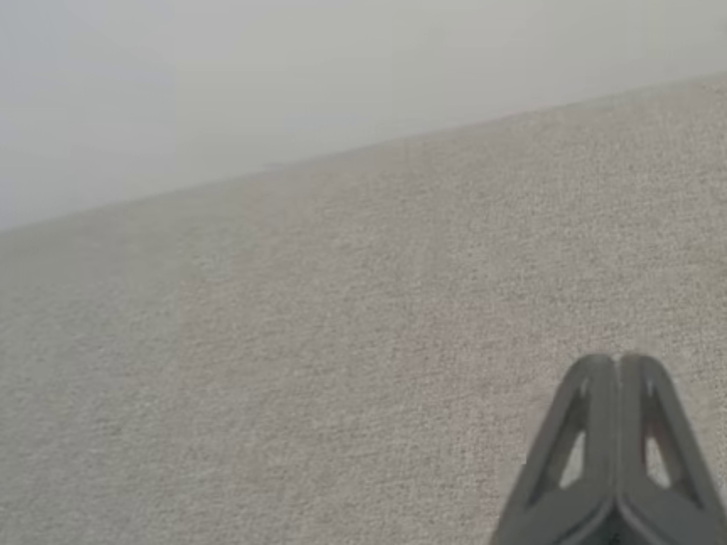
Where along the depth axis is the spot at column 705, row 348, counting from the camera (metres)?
0.243 m
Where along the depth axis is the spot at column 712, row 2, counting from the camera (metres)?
0.583 m
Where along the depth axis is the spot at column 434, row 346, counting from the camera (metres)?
0.293 m
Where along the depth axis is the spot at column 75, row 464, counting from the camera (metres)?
0.321 m
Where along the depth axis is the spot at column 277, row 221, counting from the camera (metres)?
0.422 m
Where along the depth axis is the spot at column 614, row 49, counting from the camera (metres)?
0.617 m
